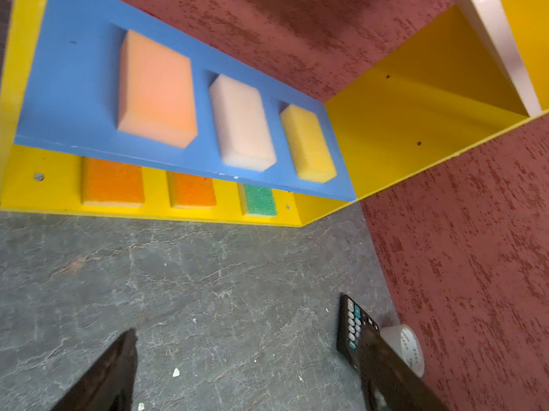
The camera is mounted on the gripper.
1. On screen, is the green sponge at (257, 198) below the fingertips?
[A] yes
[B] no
B
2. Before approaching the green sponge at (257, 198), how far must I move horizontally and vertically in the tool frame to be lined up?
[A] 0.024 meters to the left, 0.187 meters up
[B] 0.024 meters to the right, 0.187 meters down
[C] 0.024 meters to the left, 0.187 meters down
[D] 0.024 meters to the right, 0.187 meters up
B
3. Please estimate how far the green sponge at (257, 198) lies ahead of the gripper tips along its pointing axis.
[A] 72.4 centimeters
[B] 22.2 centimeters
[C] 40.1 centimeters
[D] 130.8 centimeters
C
